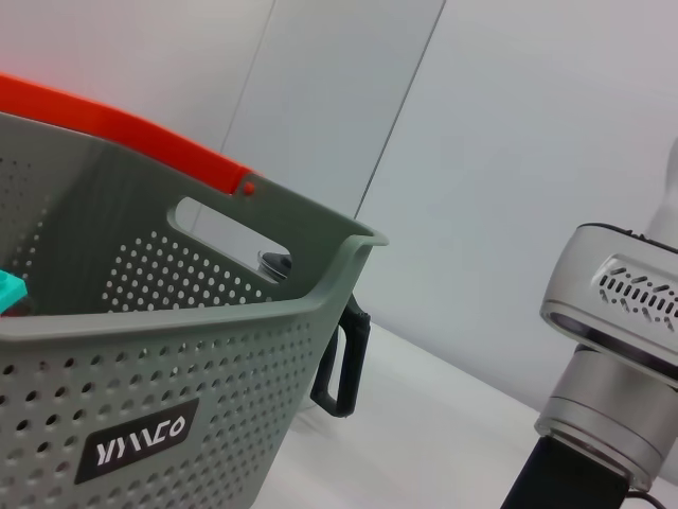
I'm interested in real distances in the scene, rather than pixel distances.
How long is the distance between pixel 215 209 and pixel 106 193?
0.090 m

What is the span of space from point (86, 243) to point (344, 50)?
0.404 meters

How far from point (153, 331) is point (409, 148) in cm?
74.6

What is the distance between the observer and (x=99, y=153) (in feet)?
1.546

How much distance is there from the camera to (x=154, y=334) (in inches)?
8.84

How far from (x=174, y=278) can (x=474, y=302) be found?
542 millimetres

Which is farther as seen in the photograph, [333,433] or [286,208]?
[333,433]

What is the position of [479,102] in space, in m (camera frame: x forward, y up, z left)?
(0.882, 0.213, -0.200)

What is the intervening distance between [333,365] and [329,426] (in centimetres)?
5.5

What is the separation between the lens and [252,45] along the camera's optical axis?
23.93 inches

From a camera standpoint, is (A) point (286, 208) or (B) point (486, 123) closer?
(A) point (286, 208)

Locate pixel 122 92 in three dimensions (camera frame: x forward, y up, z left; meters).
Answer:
(0.498, 0.127, 0.161)

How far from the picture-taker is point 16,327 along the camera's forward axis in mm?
178

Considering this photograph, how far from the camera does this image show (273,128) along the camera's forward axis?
2.265 feet

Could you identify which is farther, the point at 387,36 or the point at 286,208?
the point at 387,36

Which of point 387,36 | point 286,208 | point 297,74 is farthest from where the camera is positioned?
point 387,36

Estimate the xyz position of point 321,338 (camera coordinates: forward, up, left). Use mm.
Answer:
(364, -45, 6)

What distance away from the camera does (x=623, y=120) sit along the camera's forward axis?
0.823 m

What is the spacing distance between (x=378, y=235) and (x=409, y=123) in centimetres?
57.9

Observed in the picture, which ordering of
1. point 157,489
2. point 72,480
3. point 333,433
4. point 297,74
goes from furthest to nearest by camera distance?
point 297,74, point 333,433, point 157,489, point 72,480

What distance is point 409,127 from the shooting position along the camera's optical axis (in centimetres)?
92.0

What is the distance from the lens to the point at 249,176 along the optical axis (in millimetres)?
443

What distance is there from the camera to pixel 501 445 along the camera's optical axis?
68.9 cm
